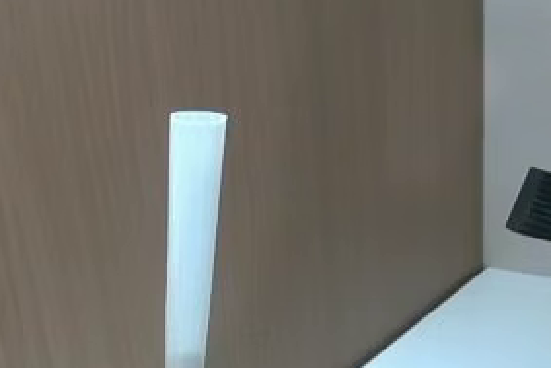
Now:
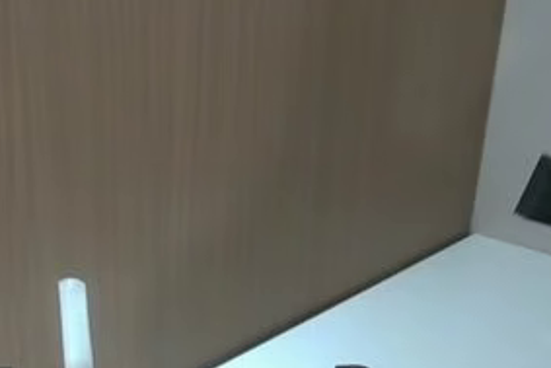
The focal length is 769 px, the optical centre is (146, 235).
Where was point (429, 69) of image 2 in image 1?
[416, 117]
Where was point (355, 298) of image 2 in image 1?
[378, 356]
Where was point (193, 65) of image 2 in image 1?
hidden
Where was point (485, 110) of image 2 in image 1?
[478, 142]
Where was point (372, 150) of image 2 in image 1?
[373, 208]
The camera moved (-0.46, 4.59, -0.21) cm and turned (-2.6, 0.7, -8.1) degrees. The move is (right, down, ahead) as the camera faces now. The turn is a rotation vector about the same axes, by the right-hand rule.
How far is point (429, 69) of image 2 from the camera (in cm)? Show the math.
In image 1: (416, 117)
Lens distortion: small
Corrected for the turn = (416, 117) rotated by (2.6, -0.7, 8.1) degrees = (424, 121)
Disparity in y = 121 - 69 = 52 px
Pixels from centre = 121 - 235 = -114 px
Depth = (focal length * move down - pixels from centre * move ahead) / disparity = (769 * 4.59 - (-114) * (-0.21)) / 52 = (3529.71 - 23.94) / 52 = 3505.77 / 52 = 67.4 cm
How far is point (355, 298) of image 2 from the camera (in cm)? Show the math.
In image 1: (378, 356)
Lens distortion: small
Corrected for the turn = (378, 356) rotated by (2.6, -0.7, 8.1) degrees = (350, 351)
Disparity in y = 351 - 298 = 53 px
Pixels from centre = 351 - 235 = 116 px
Depth = (focal length * move down - pixels from centre * move ahead) / disparity = (769 * 4.59 - 116 * (-0.21)) / 53 = (3529.71 - (-24.36)) / 53 = 3554.07 / 53 = 67.1 cm
